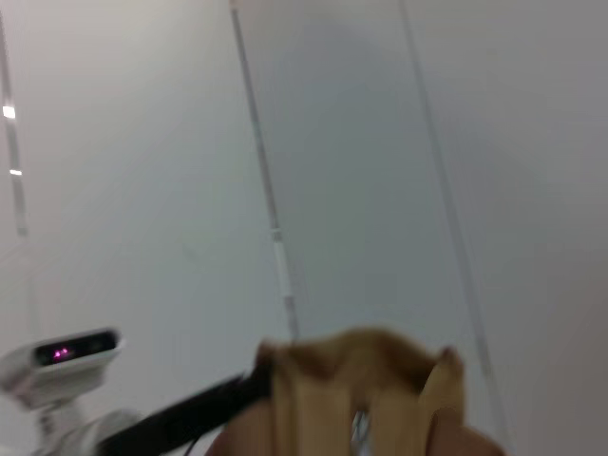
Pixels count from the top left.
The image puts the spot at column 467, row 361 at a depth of 27.9 in.
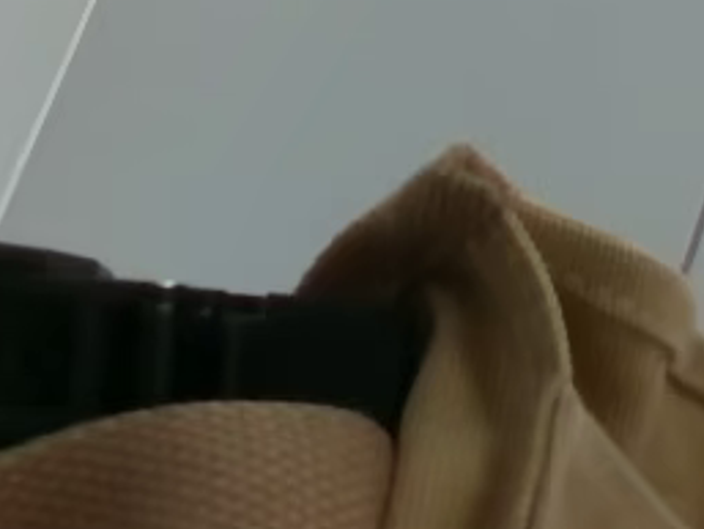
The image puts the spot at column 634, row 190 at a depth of 26.5 in.
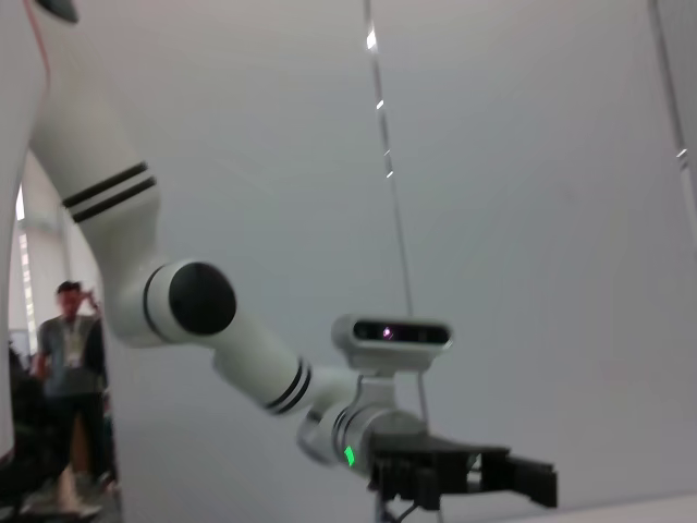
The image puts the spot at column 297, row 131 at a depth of 35.7 in.
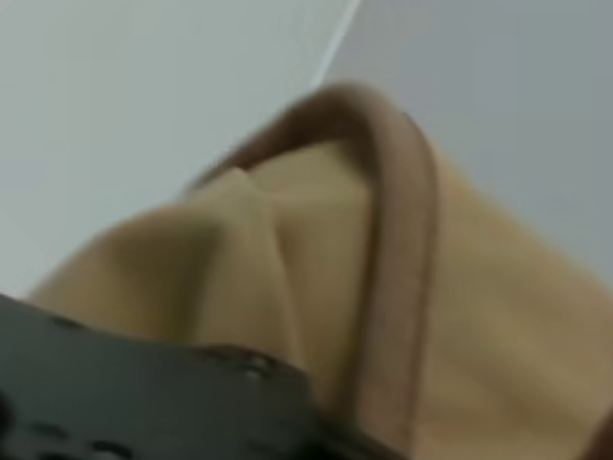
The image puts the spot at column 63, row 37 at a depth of 31.9 in.
